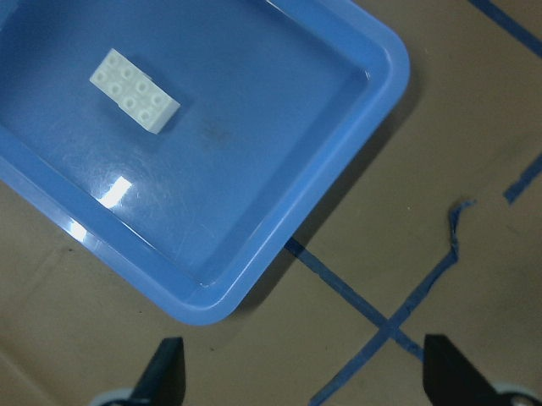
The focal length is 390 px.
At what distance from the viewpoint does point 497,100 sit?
0.976ft

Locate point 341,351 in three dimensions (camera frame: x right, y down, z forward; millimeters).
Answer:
(52, 120, 311)

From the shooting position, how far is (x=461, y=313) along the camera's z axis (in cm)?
30.1

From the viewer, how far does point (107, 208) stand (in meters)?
0.33

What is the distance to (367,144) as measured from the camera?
1.007 ft

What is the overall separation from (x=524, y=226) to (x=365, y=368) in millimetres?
164

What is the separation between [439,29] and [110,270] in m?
0.33

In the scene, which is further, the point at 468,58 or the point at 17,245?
the point at 17,245

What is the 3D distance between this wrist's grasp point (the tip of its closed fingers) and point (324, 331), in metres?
0.16

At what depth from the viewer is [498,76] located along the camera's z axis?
0.975ft

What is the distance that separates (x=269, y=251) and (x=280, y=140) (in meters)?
0.09

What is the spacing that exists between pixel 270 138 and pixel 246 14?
0.10 m

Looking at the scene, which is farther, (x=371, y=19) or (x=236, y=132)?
(x=236, y=132)

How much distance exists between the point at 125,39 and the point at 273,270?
0.23 metres

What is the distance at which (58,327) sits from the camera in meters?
0.34

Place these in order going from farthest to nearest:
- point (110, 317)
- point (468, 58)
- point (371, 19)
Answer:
point (110, 317), point (468, 58), point (371, 19)

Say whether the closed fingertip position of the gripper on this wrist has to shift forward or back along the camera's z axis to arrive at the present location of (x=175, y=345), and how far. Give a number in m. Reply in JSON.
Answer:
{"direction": "back", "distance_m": 0.024}

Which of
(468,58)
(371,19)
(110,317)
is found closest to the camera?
(371,19)

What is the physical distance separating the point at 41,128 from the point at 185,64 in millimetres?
136

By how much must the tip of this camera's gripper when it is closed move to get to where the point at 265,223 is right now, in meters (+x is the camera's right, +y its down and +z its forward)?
(-0.019, -0.042, 0.149)

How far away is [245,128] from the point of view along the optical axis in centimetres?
31.6

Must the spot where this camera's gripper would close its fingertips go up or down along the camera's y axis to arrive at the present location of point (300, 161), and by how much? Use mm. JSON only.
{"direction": "up", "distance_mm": 91}

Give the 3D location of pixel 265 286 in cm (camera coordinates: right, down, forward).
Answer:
(-0.8, 7.0, 31.6)

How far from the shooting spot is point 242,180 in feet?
1.04

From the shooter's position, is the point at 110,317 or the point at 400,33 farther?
the point at 110,317

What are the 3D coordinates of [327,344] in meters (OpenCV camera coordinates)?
(0.041, 0.115, 0.312)

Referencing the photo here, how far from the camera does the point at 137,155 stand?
32.5 cm
